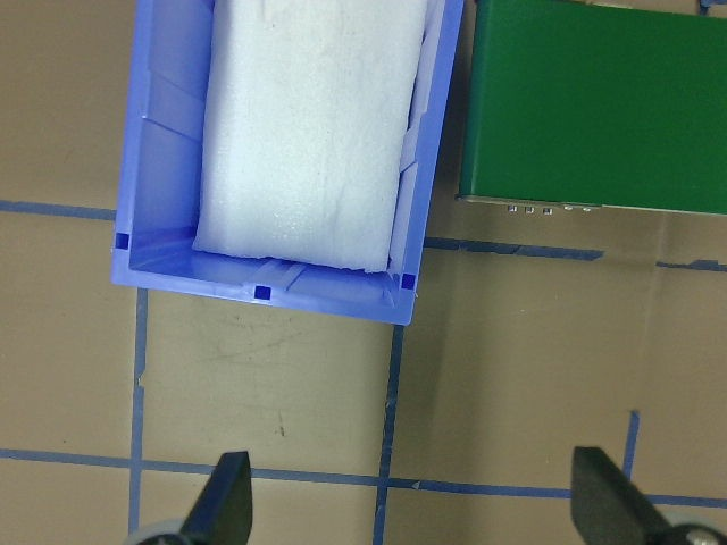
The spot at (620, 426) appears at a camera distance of 51 centimeters.
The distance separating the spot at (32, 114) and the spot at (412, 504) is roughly 50 centimeters.
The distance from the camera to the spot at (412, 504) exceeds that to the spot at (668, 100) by 11 centimeters.
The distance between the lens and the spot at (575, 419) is 50 centimeters.
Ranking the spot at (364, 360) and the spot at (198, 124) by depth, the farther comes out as the spot at (364, 360).
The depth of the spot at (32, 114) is 45 centimeters.
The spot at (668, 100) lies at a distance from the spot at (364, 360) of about 33 centimeters.
